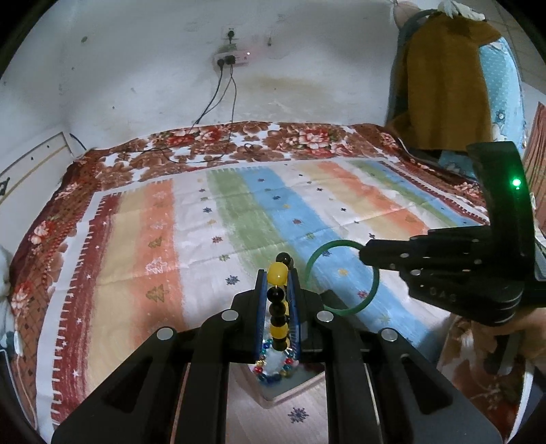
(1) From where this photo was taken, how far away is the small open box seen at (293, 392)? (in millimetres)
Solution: About 148 millimeters.
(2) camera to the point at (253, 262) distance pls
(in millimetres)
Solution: About 381 millimeters.
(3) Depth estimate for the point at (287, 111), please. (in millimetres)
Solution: About 1079 millimeters.
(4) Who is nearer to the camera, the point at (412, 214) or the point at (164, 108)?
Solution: The point at (412, 214).
